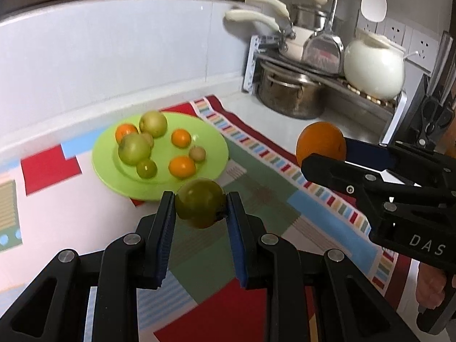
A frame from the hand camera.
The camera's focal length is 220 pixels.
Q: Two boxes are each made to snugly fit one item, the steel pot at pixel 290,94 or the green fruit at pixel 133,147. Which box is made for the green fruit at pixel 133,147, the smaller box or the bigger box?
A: the smaller box
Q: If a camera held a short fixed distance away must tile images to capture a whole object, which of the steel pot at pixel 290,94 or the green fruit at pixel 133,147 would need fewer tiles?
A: the green fruit
